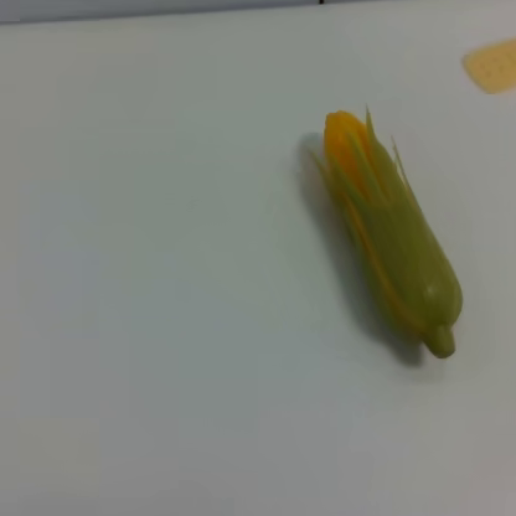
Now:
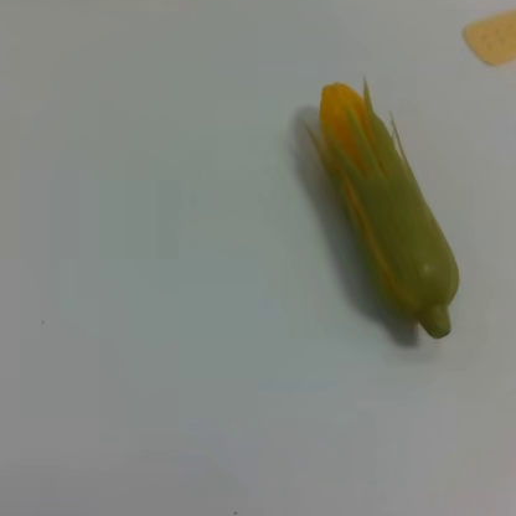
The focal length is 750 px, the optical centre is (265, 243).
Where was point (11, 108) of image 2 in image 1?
[24, 138]
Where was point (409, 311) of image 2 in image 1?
[414, 332]
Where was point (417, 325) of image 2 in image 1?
[421, 345]
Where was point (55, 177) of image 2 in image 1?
[66, 204]
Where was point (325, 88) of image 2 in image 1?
[328, 116]
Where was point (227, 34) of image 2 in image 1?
[233, 64]
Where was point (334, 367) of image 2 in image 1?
[340, 387]
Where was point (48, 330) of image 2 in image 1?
[60, 353]
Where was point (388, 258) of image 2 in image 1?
[392, 280]
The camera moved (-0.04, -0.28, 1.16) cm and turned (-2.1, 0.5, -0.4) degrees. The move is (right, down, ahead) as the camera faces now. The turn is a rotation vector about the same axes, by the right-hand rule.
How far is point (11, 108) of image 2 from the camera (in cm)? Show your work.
Match in image 1: (24, 138)
Lens distortion: small
With the camera's turn undone = (24, 138) rotated by (2.1, -0.5, 0.4) degrees = (16, 108)
Parallax in x = 16 − 11 = 5 px, too small to triangulate
Depth by eye ≈ 58.6 cm
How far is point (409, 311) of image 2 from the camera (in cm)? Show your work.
Match in image 1: (414, 332)
Lens distortion: small
With the camera's turn undone = (414, 332) rotated by (2.1, -0.5, 0.4) degrees = (406, 305)
Parallax in y = 305 − 311 = -6 px, too small to triangulate
Depth by eye ≈ 43.0 cm
